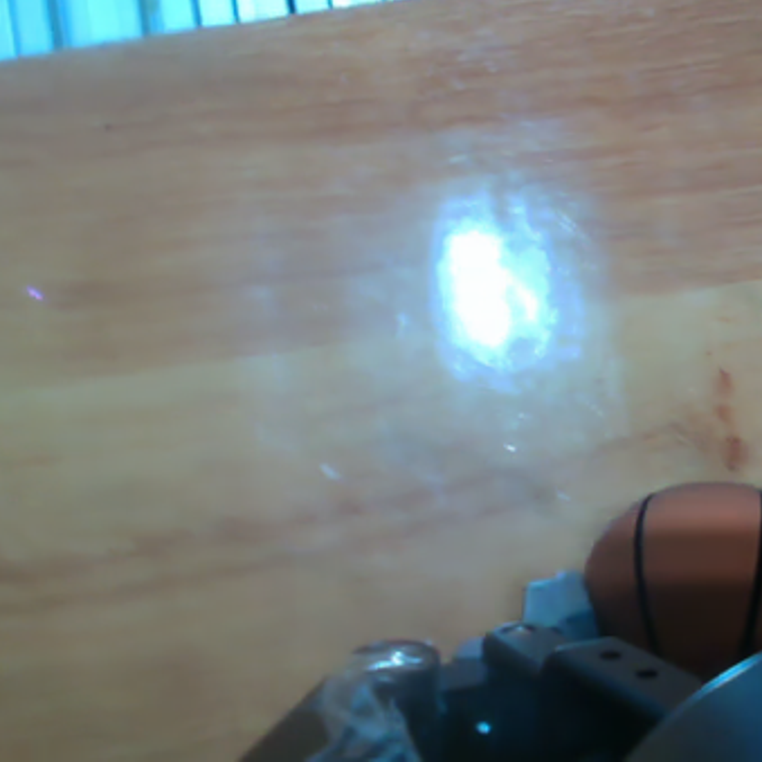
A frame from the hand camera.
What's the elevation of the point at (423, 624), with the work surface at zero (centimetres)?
0.0 centimeters.
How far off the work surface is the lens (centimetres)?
49.1 centimeters.
